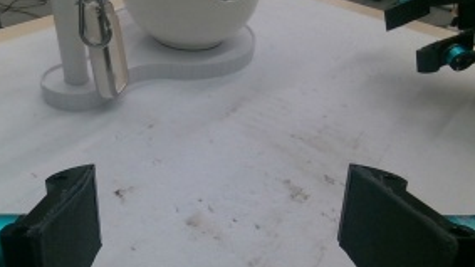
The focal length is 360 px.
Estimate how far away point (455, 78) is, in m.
0.390
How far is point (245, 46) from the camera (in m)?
0.375
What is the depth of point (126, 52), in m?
0.343
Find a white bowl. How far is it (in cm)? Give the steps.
Location: (177, 10)
Endpoints: (133, 16), (249, 16)
Size in the image = 249 - 133 = 116 px
True size: about 10.6 cm
Distance = focal length * true size / size in the image = 360 * 10.6 / 116 = 32.9 cm
